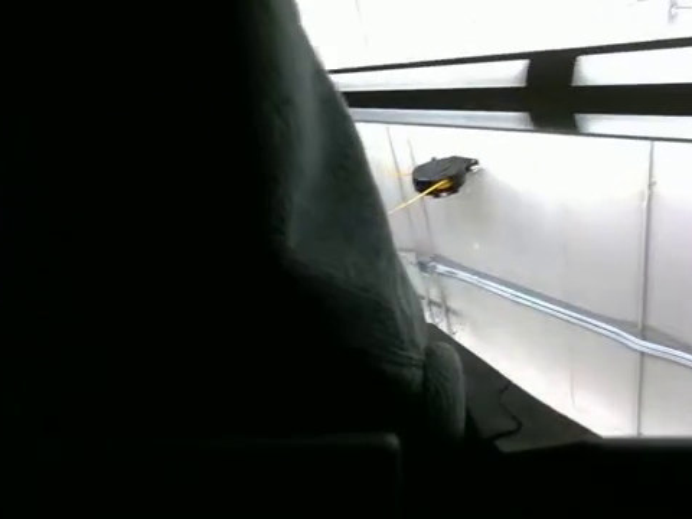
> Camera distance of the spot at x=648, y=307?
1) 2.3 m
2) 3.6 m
1
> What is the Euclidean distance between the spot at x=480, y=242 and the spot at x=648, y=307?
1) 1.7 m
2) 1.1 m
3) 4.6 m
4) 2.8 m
2
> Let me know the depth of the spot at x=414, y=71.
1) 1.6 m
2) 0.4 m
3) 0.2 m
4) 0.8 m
1
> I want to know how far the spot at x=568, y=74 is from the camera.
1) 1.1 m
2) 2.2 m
1
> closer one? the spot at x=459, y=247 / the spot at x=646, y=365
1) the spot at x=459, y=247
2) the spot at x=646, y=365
2
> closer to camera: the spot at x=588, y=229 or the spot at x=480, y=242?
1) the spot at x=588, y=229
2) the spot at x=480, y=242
1
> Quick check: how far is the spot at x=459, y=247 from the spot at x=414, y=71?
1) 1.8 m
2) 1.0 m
1
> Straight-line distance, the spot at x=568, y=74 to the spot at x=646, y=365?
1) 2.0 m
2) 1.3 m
1
